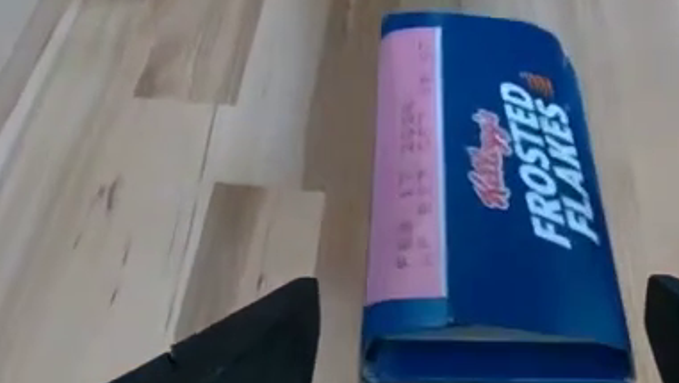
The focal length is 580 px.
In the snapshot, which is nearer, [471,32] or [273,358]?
[273,358]

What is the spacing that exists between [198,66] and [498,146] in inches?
8.26

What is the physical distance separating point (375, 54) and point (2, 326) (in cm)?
18.4

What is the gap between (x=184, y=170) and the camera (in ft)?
0.807

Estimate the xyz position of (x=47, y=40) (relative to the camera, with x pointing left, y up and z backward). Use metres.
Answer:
(0.130, 0.068, -0.286)

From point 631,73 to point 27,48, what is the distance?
28.4 cm

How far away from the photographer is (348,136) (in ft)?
0.834

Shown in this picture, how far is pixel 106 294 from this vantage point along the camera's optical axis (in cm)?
21.8

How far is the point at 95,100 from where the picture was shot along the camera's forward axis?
26.7cm

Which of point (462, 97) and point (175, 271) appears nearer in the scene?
point (462, 97)

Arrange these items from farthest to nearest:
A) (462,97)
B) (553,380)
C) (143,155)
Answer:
(143,155)
(462,97)
(553,380)

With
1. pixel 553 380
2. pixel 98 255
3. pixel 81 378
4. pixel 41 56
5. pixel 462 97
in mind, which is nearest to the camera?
pixel 553 380

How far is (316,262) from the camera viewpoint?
222 millimetres

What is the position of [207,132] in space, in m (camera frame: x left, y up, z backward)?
(0.054, 0.025, -0.257)

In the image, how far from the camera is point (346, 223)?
231 millimetres

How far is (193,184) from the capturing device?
9.54 inches

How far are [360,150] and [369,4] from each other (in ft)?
0.305

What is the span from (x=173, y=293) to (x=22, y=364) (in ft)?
0.164

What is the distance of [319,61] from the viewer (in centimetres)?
27.8

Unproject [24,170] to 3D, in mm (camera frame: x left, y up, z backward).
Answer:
(121, 8, -248)

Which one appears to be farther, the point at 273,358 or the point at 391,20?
the point at 391,20

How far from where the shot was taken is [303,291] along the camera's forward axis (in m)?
0.102

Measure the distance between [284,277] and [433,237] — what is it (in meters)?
0.141
